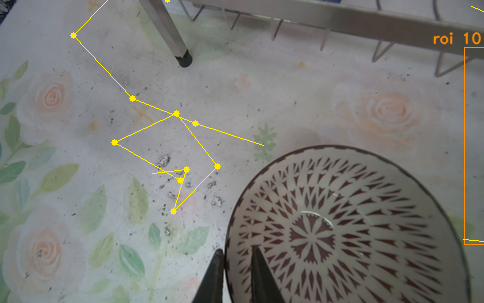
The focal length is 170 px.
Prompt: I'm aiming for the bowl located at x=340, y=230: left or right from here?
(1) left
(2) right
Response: (2)

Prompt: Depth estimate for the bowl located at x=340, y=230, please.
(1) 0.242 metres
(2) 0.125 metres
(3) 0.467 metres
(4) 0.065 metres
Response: (2)

